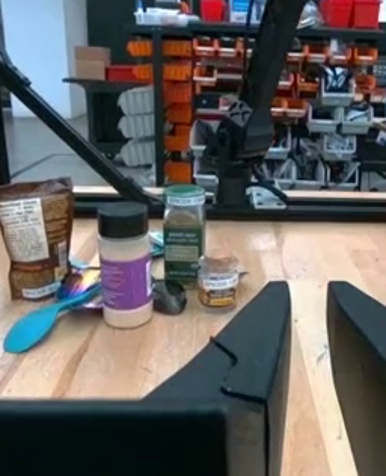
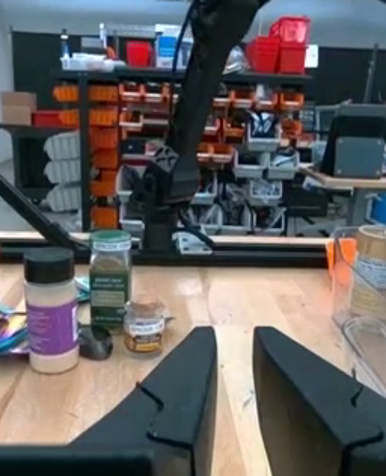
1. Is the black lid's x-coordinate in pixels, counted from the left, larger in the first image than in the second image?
yes
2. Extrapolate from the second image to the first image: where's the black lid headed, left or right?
right
